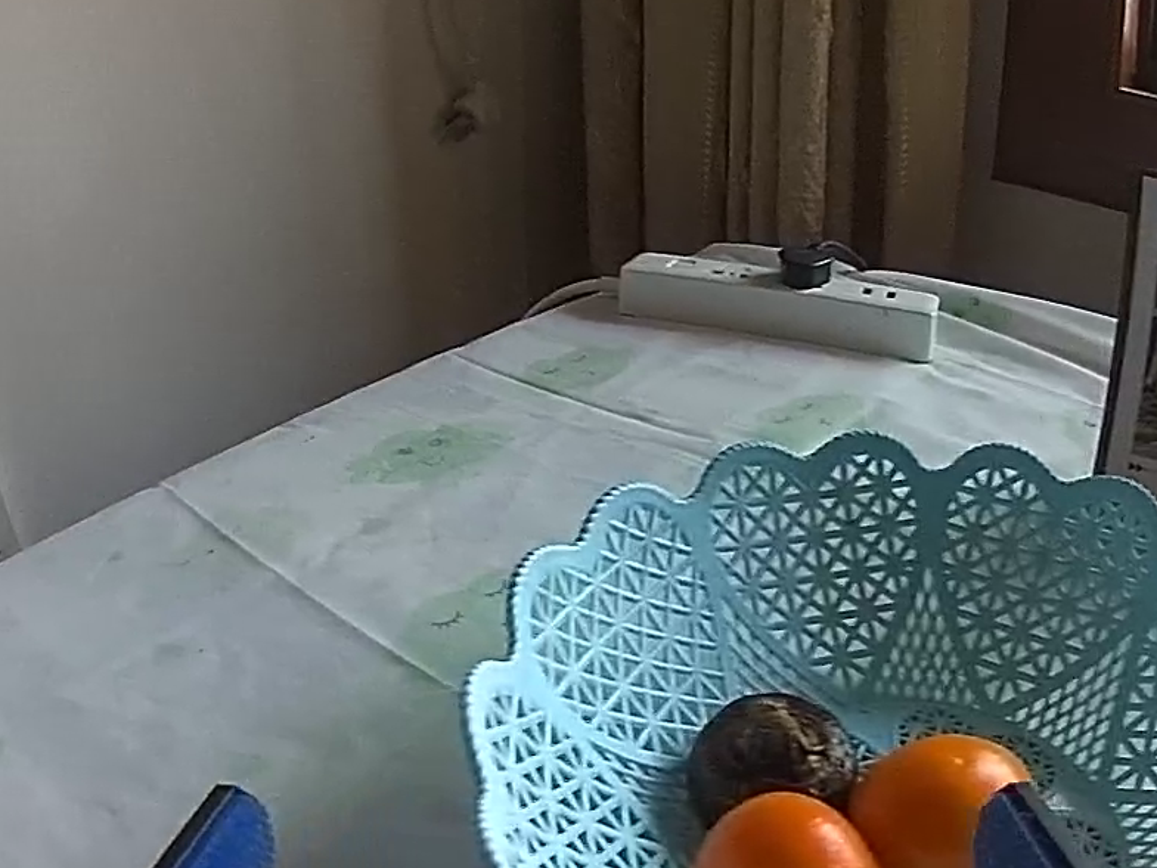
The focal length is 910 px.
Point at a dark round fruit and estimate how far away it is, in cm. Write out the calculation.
Location: (769, 749)
Opposite edges: (685, 767), (857, 744)
Apparent size = √((857 - 685)² + (767 - 744)²) = 174 px
Real size ≈ 4.0 cm
Depth = focal length × real size / apparent size = 910 × 4.0 / 174 = 20.9 cm
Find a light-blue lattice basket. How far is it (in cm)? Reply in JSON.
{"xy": [1140, 614], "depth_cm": 23.0}
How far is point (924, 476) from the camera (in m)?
0.262
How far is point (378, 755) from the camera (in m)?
0.232
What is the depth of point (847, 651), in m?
0.254
